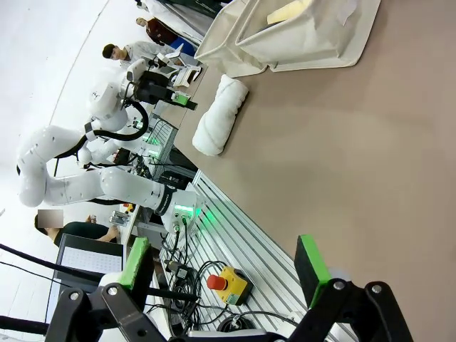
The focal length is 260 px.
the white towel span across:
3 in
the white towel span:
8 in
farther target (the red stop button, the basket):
the red stop button
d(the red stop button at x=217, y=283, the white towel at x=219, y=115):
17 in
